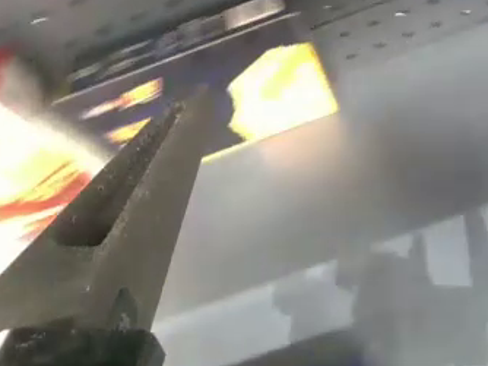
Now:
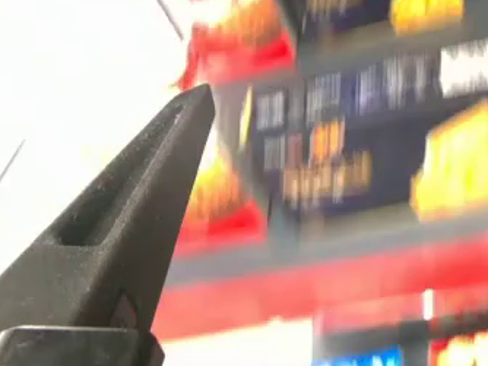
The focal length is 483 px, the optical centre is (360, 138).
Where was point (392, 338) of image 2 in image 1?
out of view
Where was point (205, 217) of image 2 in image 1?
out of view
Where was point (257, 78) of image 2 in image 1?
hidden
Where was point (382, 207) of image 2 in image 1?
out of view
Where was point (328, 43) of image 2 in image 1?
hidden
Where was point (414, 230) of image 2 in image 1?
out of view
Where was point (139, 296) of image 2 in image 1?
on the gripper
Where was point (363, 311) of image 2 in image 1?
out of view
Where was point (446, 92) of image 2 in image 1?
out of view
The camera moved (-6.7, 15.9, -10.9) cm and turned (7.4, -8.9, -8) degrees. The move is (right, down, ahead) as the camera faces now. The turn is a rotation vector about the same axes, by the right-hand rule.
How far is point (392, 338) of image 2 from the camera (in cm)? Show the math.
In image 1: out of view, so can't triangulate
Estimated depth ≈ 64.1 cm
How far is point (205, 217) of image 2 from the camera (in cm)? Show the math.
In image 1: out of view, so can't triangulate
Estimated depth ≈ 34.0 cm
